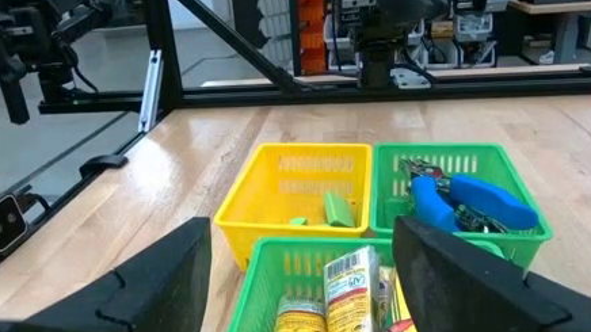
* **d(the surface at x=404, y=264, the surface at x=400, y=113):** 0.61 m
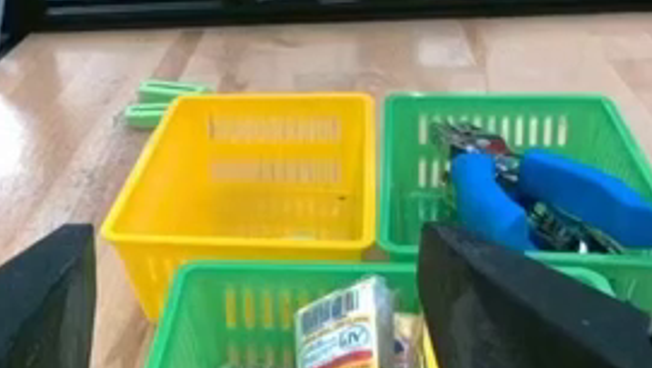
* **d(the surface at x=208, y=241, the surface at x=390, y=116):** 0.16 m
